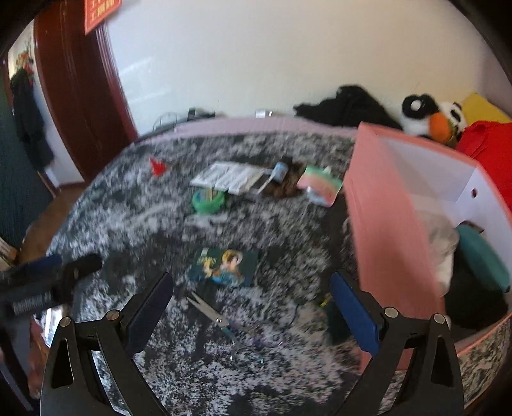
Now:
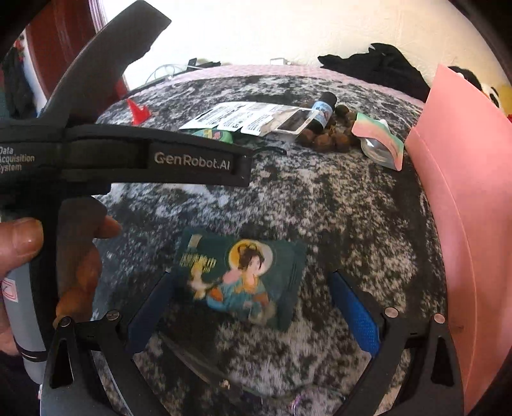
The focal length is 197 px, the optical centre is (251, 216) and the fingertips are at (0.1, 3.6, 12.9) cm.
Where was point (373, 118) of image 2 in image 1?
[322, 166]
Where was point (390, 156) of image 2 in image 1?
[323, 198]
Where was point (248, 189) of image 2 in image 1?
[232, 225]
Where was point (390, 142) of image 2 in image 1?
[326, 187]
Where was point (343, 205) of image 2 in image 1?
[284, 231]
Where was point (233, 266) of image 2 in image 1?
[224, 261]
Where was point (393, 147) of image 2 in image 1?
[329, 190]
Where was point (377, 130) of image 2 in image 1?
[316, 180]
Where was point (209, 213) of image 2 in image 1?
[211, 238]
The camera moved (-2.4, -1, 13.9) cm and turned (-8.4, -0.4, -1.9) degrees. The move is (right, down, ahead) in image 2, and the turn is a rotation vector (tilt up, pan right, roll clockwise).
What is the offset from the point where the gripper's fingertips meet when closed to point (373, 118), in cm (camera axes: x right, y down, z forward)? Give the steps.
Same point in image 1: (322, 166)
Lens distortion: too large to triangulate
Depth ≈ 21.9 cm
Right of the camera ≈ 17.8 cm
Down from the camera ≈ -14.3 cm
From the fingertips = (right, down, depth) - fingertips = (17.8, -14.3, 21.9) - (0.1, 3.6, 12.9) = (17.7, -17.9, 9.0) cm
Would the fingertips close on that exact spot? no
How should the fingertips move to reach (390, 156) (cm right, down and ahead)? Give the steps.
Same point in image 1: (323, 198)
Lens distortion: too large to triangulate
Depth ≈ 15.9 cm
Right of the camera ≈ 14.5 cm
Down from the camera ≈ -6.2 cm
From the fingertips = (right, down, depth) - fingertips = (14.5, -6.2, 15.9) - (0.1, 3.6, 12.9) = (14.4, -9.8, 3.0) cm
Would the fingertips close on that exact spot? no
